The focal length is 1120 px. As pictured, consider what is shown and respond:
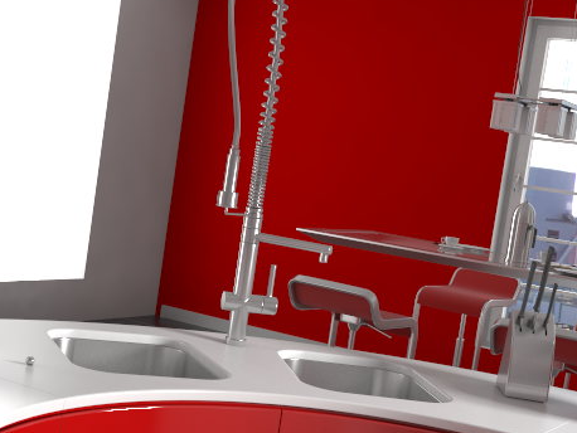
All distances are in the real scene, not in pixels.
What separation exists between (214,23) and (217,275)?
185 centimetres

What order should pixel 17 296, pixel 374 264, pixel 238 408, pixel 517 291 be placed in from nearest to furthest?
1. pixel 238 408
2. pixel 517 291
3. pixel 17 296
4. pixel 374 264

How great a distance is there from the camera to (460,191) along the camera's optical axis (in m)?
7.26

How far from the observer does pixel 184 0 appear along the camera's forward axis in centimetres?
814

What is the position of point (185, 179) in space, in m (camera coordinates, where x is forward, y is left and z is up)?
(8.30, 0.77, 0.28)

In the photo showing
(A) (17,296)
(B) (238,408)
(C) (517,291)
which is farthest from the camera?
(A) (17,296)

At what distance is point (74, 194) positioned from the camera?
7.66 meters

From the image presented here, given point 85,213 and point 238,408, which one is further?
point 85,213

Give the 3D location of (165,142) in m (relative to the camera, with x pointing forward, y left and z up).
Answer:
(8.20, 0.90, 0.54)

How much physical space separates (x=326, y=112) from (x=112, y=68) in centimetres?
149

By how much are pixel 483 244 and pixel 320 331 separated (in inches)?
51.5

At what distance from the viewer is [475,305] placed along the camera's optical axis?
580cm

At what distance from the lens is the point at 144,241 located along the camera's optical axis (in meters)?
8.15

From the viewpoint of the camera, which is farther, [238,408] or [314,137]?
[314,137]

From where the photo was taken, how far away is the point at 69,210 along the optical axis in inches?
302

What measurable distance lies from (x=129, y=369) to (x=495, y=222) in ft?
16.4

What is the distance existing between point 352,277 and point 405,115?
1149 mm

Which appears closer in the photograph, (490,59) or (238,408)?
(238,408)

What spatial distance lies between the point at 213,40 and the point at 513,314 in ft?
19.9

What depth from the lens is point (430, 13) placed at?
7.39m

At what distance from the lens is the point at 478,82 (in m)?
7.22

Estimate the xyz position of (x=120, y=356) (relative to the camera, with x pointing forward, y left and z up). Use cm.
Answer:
(245, 37, -31)

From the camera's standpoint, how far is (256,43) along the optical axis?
8.03 metres
